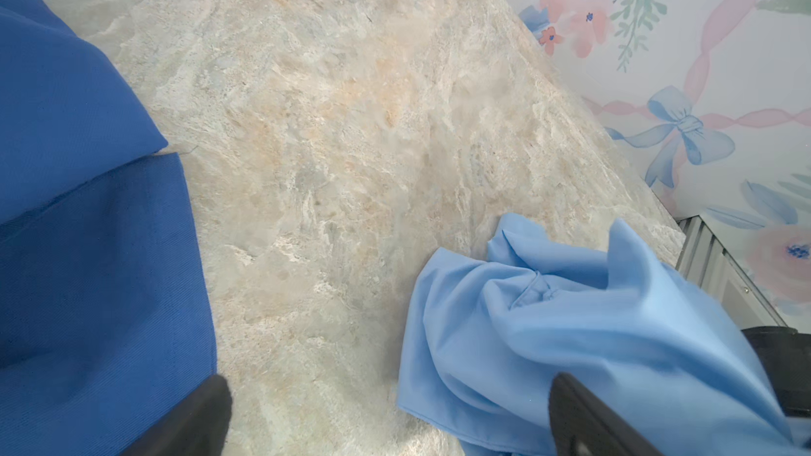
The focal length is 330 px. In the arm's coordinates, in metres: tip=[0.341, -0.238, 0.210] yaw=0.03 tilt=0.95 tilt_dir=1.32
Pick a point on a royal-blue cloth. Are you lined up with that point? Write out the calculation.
Royal-blue cloth: pixel (699, 408)
Where the gripper would land if lowered vertically: (295, 374)
Offset right in the picture ≈ 0.168 m
Offset up in the picture ≈ -0.013 m
Picture right, in the arm's axes = (cos(yaw), sin(yaw)) = (cos(0.03), sin(0.03)) = (1.000, 0.030)
Picture up, in the arm's axes = (-sin(yaw), cos(yaw)) = (-0.030, 1.000)
Move = offset right × picture right + offset up × picture up = 0.168 × (1.000, 0.030) + (-0.013) × (-0.030, 1.000) = (0.168, -0.008) m
New position = tip + move = (0.341, -0.238) + (0.168, -0.008) = (0.509, -0.246) m
Length of the move = √(0.168² + (-0.008)²) = 0.168 m
Lined up (within 0.02 m)? 0.168 ≥ 0.02, so no
